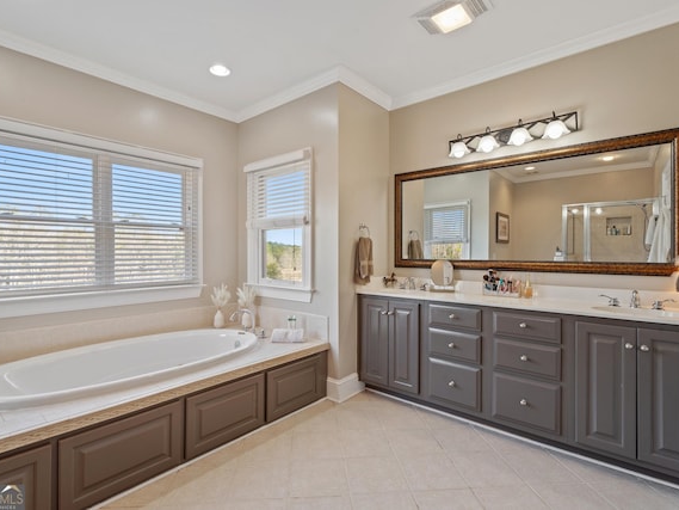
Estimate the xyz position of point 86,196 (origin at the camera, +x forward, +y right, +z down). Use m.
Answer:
(2.79, -1.99, -0.46)

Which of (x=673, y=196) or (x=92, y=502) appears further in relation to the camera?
(x=673, y=196)

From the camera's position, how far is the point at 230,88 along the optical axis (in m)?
3.23

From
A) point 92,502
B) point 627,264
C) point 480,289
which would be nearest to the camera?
point 92,502

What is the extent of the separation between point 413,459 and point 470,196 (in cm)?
206

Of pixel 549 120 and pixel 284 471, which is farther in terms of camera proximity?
pixel 549 120

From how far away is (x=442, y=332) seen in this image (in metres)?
2.77

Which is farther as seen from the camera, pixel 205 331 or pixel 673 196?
pixel 205 331

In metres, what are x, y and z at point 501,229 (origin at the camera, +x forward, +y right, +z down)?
(2.96, 1.31, -0.20)

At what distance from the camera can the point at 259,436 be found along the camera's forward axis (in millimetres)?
2467

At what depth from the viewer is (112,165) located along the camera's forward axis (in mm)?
2936

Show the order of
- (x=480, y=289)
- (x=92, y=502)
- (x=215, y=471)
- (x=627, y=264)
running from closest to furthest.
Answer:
(x=92, y=502) < (x=215, y=471) < (x=627, y=264) < (x=480, y=289)

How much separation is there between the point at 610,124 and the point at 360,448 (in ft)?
9.00

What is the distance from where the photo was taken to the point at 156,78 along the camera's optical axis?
3005 millimetres

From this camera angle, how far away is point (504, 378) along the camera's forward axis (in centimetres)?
248

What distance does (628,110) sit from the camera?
2449 mm

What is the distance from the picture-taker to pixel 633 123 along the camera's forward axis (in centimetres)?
244

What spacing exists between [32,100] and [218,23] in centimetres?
147

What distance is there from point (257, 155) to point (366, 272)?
166cm

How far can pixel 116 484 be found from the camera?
182 centimetres

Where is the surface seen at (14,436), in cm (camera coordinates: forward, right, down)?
(151, -139, 78)

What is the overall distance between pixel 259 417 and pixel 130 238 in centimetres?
186

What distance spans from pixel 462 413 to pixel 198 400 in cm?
188
